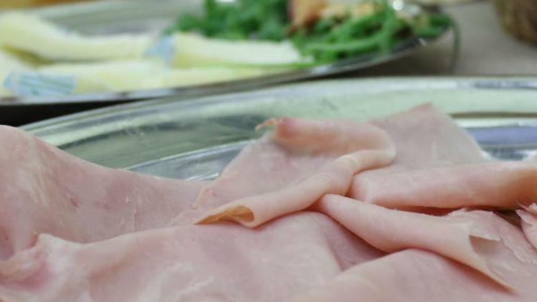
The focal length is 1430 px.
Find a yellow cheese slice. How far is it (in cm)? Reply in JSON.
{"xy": [230, 52], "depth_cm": 80.1}
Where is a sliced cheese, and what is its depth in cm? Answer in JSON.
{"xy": [143, 74], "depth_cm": 75.0}
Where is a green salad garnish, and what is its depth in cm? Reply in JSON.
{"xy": [311, 38], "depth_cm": 84.9}
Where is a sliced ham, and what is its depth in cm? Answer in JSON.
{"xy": [171, 282], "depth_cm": 53.8}
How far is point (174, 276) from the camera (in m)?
0.540
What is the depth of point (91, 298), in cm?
52.8
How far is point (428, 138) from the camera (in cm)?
65.2
